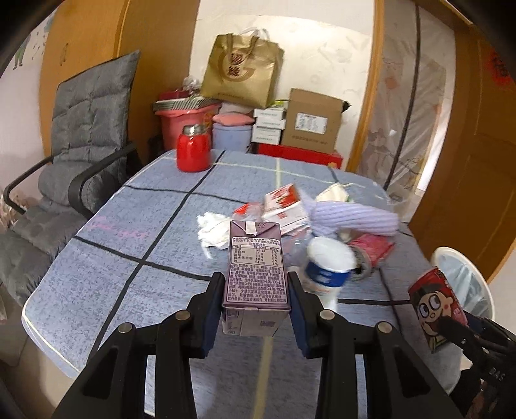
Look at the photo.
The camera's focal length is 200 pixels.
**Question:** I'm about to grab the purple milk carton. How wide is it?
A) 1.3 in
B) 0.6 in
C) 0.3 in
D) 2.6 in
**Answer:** A

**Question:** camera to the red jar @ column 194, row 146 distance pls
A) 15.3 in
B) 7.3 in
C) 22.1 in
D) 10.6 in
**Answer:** A

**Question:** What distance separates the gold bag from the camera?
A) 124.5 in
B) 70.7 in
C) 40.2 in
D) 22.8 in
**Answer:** D

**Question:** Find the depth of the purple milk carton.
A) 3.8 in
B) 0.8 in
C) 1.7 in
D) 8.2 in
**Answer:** A

